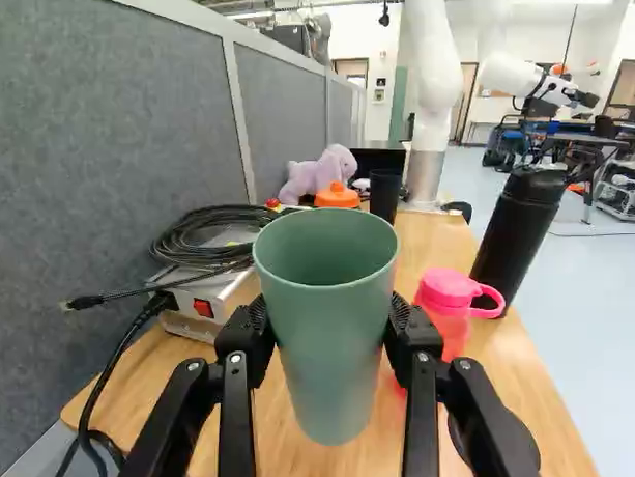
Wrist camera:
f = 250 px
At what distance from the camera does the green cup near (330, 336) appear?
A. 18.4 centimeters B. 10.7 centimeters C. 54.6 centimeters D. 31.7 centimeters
B.
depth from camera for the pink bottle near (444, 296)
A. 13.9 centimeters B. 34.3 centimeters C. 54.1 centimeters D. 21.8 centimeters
D.
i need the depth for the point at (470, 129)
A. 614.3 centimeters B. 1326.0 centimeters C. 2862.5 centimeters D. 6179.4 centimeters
A.
